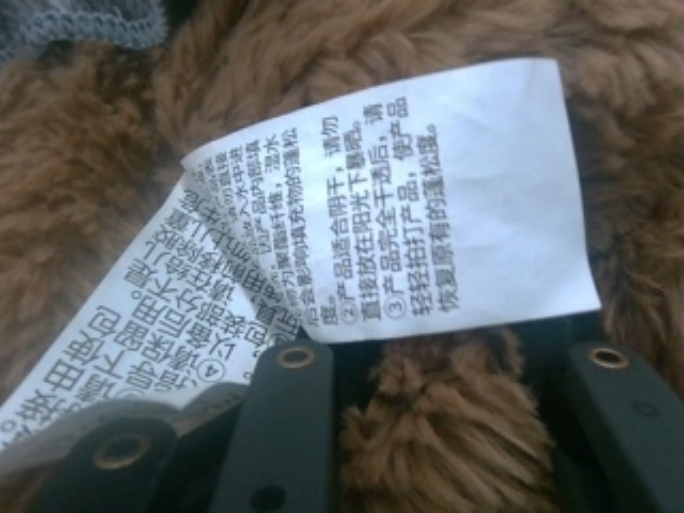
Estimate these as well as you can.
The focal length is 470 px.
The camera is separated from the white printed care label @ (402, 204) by 77 millimeters.
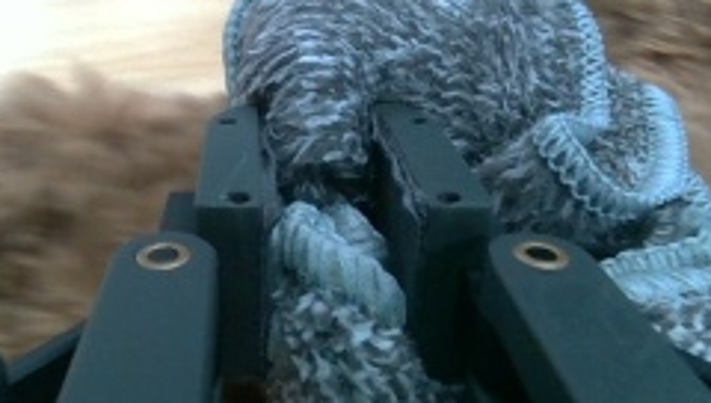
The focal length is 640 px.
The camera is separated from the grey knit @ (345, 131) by 103 millimeters.
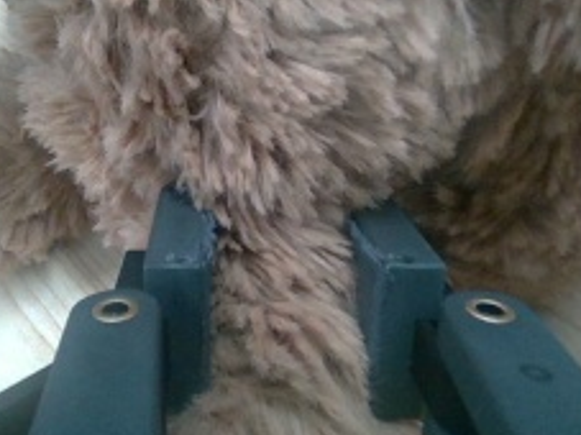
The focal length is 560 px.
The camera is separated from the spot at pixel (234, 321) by 84 millimeters.
